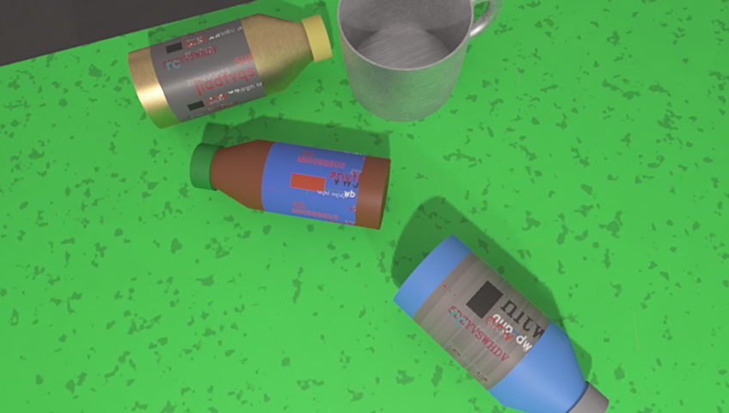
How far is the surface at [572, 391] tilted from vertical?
~60°

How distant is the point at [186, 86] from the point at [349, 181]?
~12.6 cm

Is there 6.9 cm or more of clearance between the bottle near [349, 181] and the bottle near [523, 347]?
No

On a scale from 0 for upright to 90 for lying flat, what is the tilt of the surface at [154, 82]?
~61°

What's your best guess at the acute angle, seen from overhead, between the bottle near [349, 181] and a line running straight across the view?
~10°

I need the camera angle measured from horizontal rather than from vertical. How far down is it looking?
~70°

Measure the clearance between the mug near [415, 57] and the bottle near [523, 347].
~9.4 cm

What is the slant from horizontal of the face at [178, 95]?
~56°

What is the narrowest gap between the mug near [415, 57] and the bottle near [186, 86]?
~0.8 cm

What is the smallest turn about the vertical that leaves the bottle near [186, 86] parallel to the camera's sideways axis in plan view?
~19°

